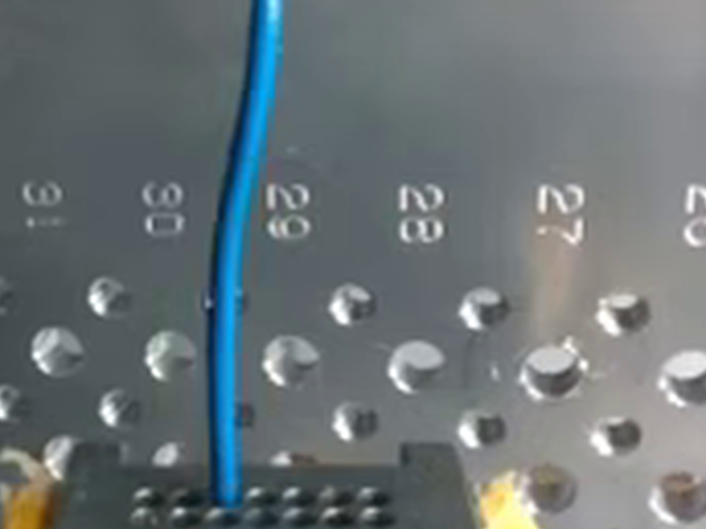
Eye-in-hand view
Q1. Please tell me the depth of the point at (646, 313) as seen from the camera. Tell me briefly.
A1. Roughly 0.186m.

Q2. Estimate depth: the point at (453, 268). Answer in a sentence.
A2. The point at (453, 268) sits about 0.188m away.

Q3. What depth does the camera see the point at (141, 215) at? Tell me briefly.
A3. 0.193m from the camera.

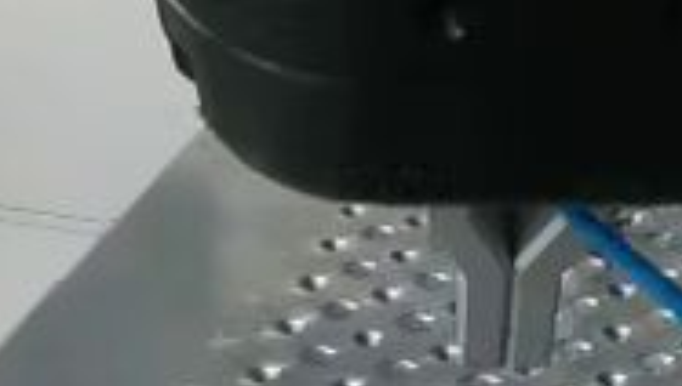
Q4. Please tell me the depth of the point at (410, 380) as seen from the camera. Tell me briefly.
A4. Roughly 0.254m.

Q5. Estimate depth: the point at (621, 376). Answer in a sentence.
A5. The point at (621, 376) sits about 0.257m away.

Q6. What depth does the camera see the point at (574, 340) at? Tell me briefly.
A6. 0.269m from the camera.

